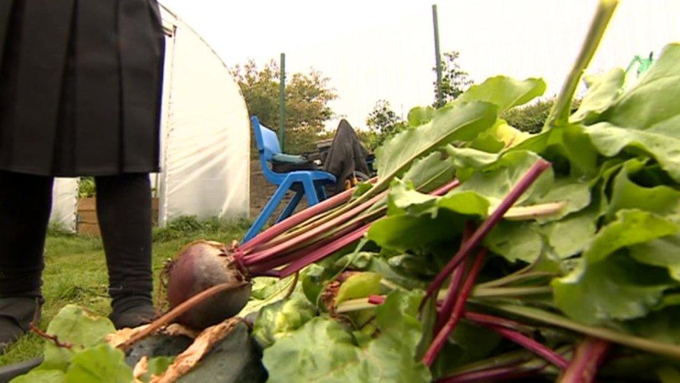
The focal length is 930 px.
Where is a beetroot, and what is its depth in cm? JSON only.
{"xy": [203, 278], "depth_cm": 88.3}
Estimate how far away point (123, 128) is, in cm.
103.3
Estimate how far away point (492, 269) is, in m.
0.836
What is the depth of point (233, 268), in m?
0.889
